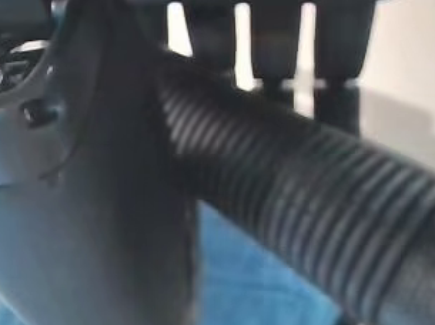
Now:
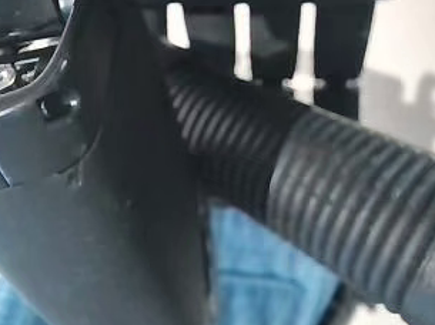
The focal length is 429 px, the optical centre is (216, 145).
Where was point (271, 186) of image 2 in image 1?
moved
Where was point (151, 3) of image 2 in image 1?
on the gripper
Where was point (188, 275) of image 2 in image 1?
on the gripper
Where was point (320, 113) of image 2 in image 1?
on the gripper
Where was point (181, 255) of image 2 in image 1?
on the gripper
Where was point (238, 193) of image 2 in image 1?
on the gripper
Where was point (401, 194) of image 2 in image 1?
moved
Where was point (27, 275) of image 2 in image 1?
on the gripper
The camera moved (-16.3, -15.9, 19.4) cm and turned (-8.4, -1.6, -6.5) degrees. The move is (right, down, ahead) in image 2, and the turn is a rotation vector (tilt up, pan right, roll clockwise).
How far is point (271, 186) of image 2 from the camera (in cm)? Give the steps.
Same point in image 1: it moved, so can't triangulate
Depth ≈ 7.9 cm
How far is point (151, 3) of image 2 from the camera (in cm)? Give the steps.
Same point in image 1: it moves with the camera, so can't triangulate
Depth ≈ 9.0 cm
